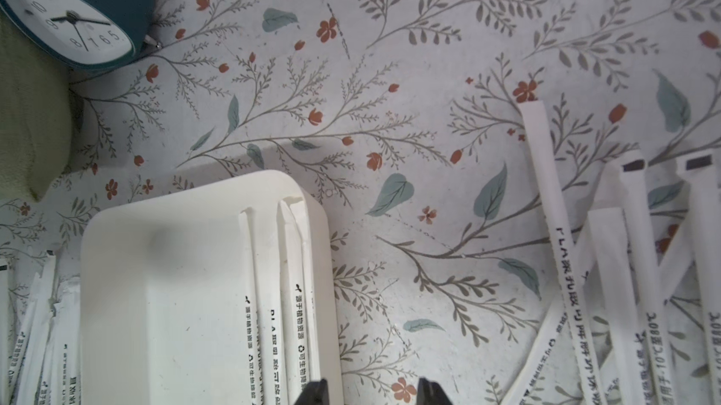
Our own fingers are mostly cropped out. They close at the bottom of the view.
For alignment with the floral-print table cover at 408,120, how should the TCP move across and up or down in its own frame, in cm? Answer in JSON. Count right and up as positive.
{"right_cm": 2.3, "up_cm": 6.8}
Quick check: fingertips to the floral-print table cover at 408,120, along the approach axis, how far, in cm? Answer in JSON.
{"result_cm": 13.9}
